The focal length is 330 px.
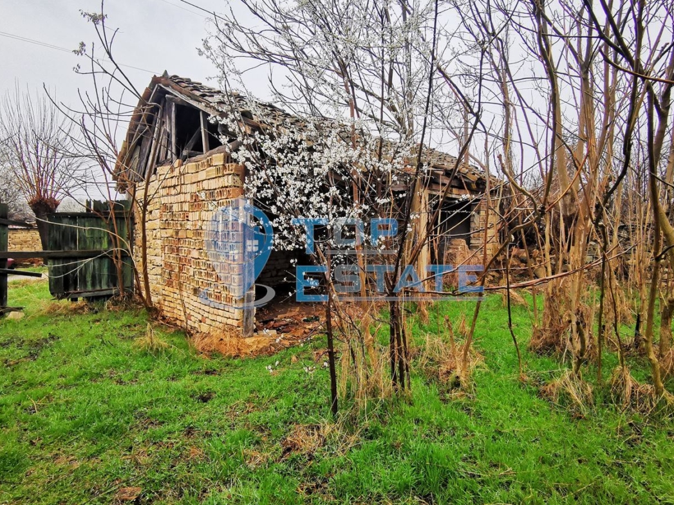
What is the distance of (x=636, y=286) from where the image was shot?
351 centimetres

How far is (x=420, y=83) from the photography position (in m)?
2.92

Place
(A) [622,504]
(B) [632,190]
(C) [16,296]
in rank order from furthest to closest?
(C) [16,296] > (B) [632,190] > (A) [622,504]

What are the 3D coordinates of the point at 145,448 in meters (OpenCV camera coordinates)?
(-1.29, 1.32, 2.27)

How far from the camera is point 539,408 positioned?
248cm

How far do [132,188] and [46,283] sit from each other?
685 centimetres

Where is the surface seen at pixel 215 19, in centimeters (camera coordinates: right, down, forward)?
(-117, -226, 324)

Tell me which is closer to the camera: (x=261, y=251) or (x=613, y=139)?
(x=613, y=139)

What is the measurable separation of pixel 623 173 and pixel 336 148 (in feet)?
6.34

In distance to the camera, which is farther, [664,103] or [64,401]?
[64,401]

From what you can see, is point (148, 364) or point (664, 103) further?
point (148, 364)

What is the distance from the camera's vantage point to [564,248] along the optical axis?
3.24 meters

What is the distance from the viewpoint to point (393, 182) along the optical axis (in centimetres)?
351

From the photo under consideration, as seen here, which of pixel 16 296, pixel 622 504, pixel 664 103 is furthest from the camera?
pixel 16 296

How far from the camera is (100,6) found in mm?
4021

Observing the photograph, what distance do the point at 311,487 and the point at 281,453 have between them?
34 cm

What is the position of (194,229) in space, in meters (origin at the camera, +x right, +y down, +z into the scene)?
(-2.05, -0.32, 4.82)

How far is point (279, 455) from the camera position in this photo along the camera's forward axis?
213 centimetres

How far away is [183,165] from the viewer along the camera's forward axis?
515cm

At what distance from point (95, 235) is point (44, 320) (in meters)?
1.73

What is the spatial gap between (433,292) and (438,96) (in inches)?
90.1

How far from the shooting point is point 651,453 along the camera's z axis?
6.43 feet

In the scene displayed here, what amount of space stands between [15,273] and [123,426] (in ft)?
14.8
